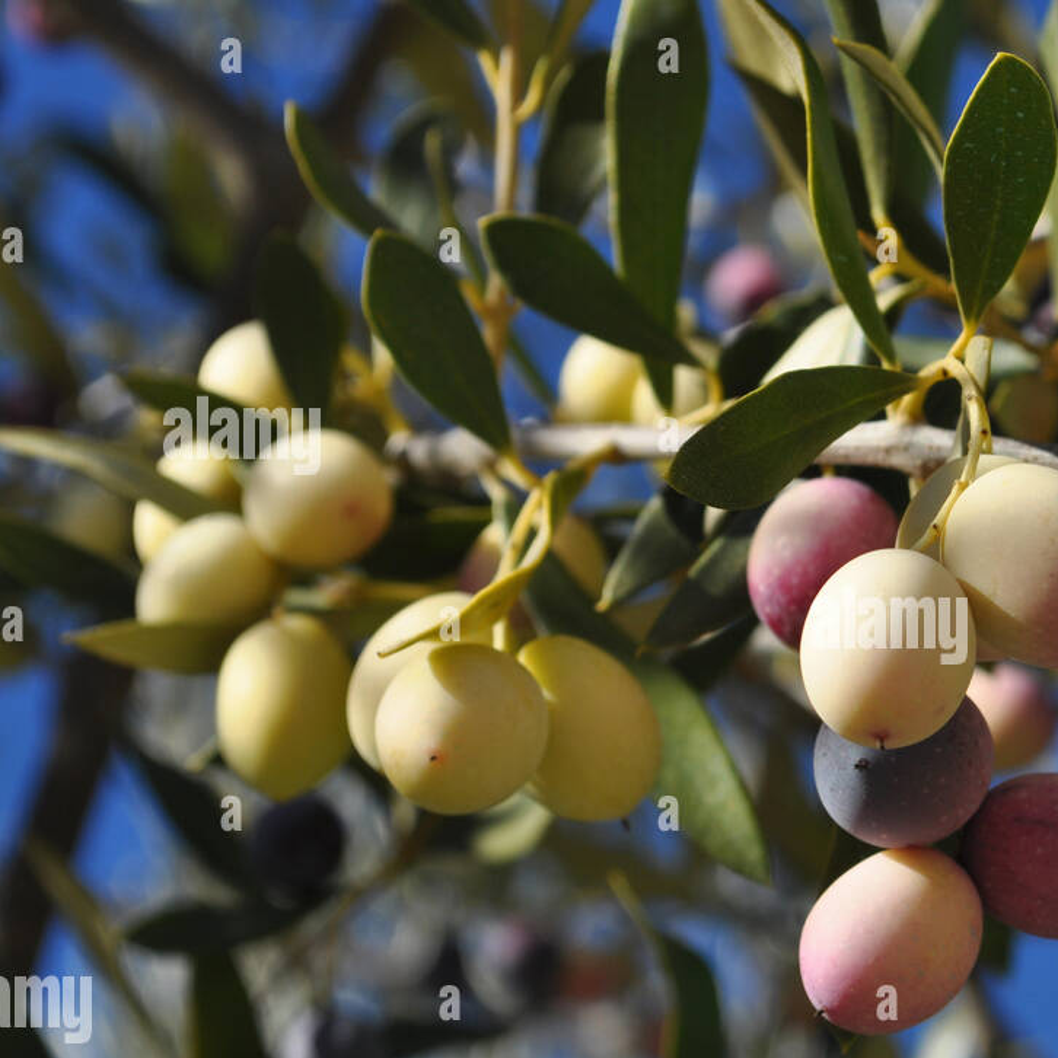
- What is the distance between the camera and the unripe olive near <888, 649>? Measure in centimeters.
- About 23.2 centimeters
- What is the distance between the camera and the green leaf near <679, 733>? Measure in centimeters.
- About 29.4 centimeters
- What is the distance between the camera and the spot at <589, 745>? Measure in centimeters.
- About 27.2 centimeters
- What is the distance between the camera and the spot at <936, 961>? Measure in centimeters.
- About 25.2 centimeters
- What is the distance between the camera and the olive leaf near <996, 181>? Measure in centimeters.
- About 25.8 centimeters
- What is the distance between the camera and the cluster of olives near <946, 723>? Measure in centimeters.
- About 25.3 centimeters
